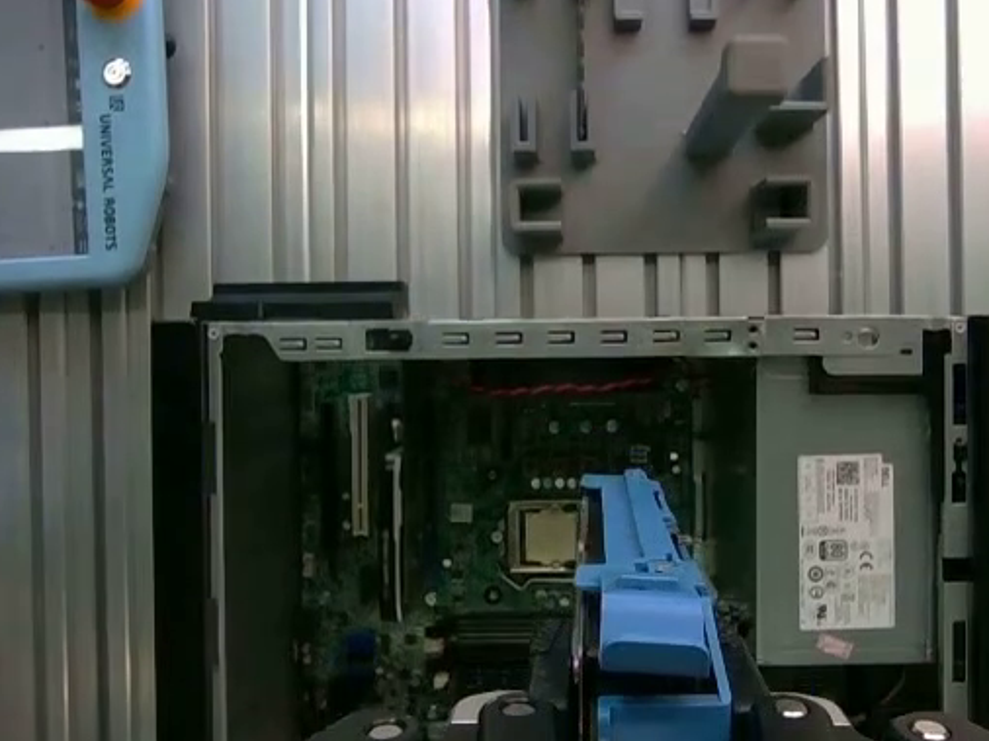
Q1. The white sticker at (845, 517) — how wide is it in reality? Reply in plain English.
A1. The true width of the white sticker at (845, 517) is 4 centimeters.

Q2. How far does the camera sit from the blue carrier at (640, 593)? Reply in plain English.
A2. Relative to the camera, the blue carrier at (640, 593) sits at a depth of 14 centimeters.

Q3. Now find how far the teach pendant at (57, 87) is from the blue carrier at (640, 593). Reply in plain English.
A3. The distance from the blue carrier at (640, 593) to the teach pendant at (57, 87) is 50 centimeters.

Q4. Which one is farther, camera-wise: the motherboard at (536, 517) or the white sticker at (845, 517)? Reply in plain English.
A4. Out of the motherboard at (536, 517) and the white sticker at (845, 517), the one further from the camera is the motherboard.

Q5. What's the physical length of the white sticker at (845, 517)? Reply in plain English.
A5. In the real world, the longest dimension of the white sticker at (845, 517) is about 8 centimeters.

